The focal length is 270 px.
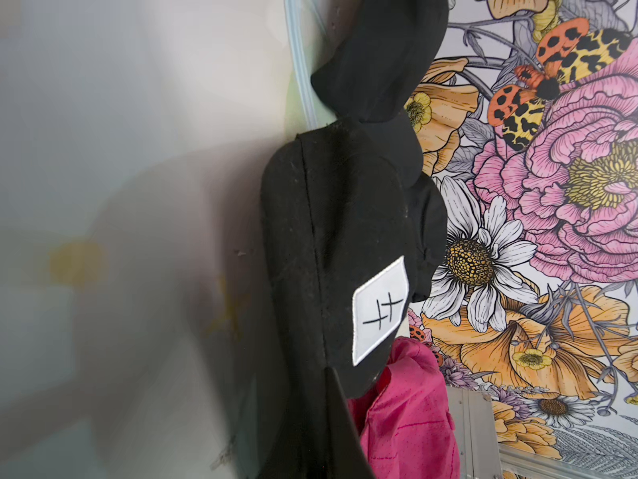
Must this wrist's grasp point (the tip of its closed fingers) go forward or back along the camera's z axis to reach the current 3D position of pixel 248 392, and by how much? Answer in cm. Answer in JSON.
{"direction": "forward", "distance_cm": 3.6}

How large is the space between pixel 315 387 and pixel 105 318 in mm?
63

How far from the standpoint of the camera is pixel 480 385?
2.209ft

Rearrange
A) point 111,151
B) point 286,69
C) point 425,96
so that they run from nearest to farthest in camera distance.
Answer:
point 111,151, point 286,69, point 425,96

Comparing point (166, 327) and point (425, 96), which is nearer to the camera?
point (166, 327)

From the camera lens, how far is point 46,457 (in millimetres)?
66

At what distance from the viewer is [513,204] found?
44.5cm

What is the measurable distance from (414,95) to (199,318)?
44.8 centimetres

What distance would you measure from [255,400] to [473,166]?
0.459 m

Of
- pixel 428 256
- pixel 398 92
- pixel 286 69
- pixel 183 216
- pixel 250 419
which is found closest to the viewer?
pixel 183 216

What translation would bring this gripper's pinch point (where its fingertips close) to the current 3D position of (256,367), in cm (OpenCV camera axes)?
(-3.1, 1.3, 4.1)

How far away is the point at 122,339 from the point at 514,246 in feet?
1.869

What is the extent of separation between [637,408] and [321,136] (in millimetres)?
832

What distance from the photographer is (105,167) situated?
0.251 ft

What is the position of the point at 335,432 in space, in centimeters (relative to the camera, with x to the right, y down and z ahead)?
(0.4, 4.6, 7.0)

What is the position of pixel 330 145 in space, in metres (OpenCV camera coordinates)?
(0.006, -0.049, 0.148)

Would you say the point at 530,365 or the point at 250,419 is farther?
the point at 530,365

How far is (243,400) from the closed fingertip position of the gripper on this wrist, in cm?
5.4

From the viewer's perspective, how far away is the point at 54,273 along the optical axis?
0.067 m

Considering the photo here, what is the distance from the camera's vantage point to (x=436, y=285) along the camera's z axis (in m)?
0.583

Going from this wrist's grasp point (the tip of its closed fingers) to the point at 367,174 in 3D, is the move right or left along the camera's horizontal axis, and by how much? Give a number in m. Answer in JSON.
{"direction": "right", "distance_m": 0.027}

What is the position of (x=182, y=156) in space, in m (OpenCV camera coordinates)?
(-0.051, -0.029, 0.099)

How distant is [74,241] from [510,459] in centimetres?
103.3

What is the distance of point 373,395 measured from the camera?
0.234m

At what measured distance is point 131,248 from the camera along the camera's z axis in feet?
0.273

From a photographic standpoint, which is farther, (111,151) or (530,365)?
(530,365)

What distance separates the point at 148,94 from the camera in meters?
0.087
